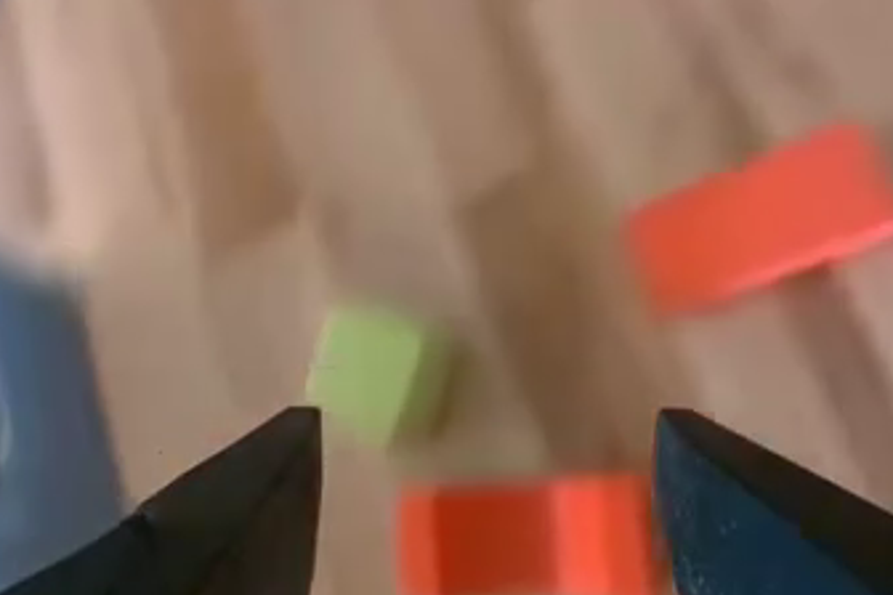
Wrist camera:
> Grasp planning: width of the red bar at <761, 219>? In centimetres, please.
2.9 centimetres.
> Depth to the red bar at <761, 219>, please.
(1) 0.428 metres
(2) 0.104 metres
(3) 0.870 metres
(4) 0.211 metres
(4) 0.211 metres
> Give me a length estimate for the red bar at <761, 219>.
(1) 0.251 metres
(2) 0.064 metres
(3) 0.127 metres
(2) 0.064 metres
